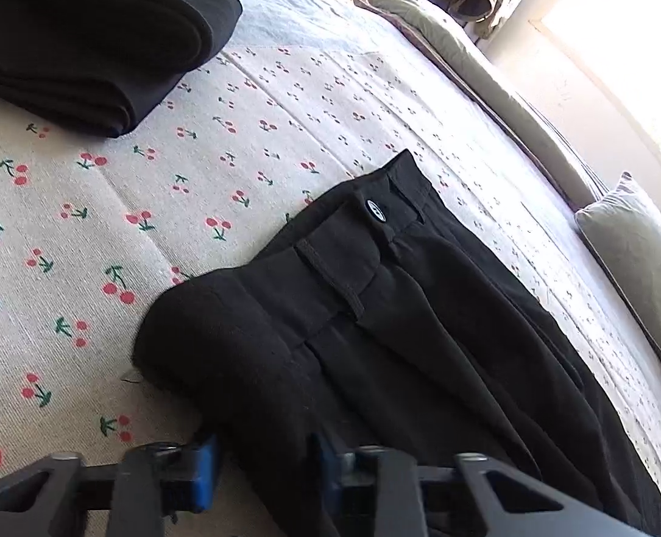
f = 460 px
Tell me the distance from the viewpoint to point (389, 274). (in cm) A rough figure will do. 27 cm.
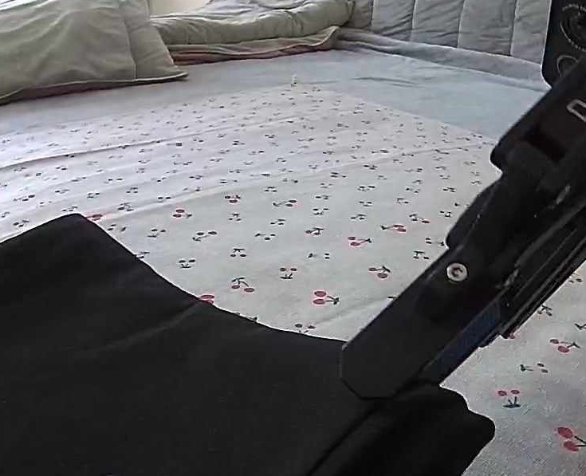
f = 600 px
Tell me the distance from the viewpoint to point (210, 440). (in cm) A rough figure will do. 19 cm.
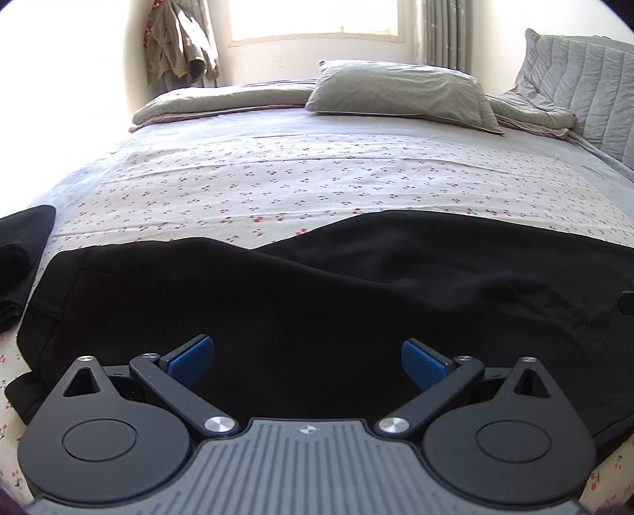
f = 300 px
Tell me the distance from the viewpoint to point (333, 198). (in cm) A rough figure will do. 38 cm.
